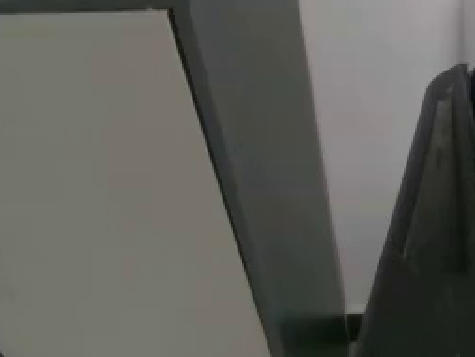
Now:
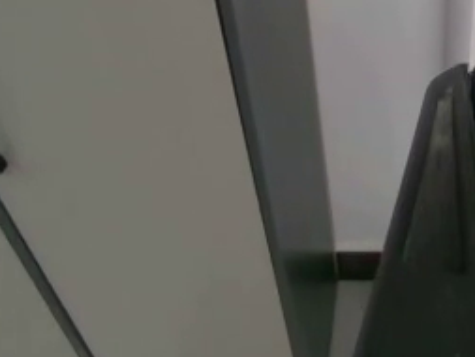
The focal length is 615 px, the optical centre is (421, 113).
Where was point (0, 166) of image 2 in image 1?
out of view
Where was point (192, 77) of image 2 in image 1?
[177, 199]
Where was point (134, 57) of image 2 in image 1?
[110, 180]
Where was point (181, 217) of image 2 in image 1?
[174, 332]
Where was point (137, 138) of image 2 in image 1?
[120, 258]
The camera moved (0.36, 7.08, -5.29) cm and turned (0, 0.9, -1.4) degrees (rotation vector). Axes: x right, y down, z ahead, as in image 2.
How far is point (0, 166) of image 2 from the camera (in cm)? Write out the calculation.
Same point in image 1: out of view, so can't triangulate
Estimated depth: about 45.3 cm
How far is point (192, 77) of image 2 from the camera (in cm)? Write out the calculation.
Same point in image 1: (177, 199)
Lens distortion: small
With the camera's turn undone = (177, 199) rotated by (0, -0.9, 1.4) degrees = (164, 193)
Shift in y = 193 - 77 = 116 px
Pixels from centre = 193 - 113 = 80 px
Depth = (focal length * move down - pixels from centre * move ahead) / shift = (615 * 7.08 - 80 * (-5.29)) / 116 = (4354.2 - (-423.2)) / 116 = 4777.4 / 116 = 41.2 cm
